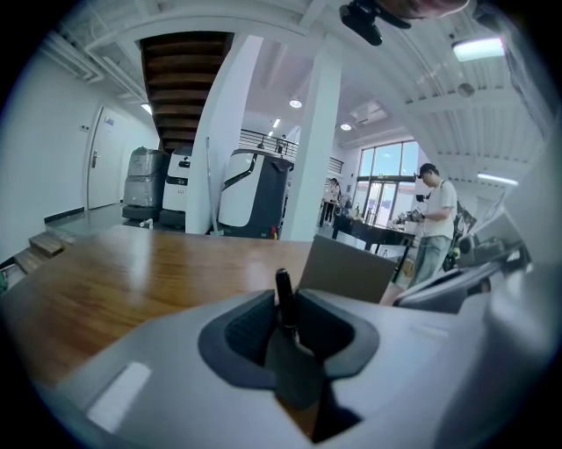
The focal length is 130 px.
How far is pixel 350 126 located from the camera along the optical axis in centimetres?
518.3

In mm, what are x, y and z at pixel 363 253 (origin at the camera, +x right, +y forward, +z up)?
(69, 102, -25)

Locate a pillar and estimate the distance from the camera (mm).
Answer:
[312,131], 868 mm

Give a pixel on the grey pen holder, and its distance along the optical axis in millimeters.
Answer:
(347, 268), 109 millimeters

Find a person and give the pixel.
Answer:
[435, 223]

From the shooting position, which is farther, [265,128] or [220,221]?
[265,128]

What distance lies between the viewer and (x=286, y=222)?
43.70 inches

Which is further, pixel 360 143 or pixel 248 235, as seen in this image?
pixel 360 143

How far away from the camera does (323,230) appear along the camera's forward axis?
4365mm

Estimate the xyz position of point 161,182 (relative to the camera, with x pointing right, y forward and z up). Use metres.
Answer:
(-1.798, 1.510, 0.623)

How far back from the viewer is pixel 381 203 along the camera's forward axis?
18.073 feet

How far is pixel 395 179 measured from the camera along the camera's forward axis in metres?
4.76

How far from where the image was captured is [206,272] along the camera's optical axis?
26.9cm

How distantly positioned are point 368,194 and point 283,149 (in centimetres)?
490.0

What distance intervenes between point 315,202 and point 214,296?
93.4cm

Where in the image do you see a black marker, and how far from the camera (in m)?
[284, 298], 0.097 m

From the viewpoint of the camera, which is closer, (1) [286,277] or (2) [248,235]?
(1) [286,277]

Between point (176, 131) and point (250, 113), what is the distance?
478.0 centimetres

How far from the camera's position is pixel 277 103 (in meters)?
4.62

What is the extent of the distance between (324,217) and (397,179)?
4.14 meters

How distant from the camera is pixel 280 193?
1341 mm
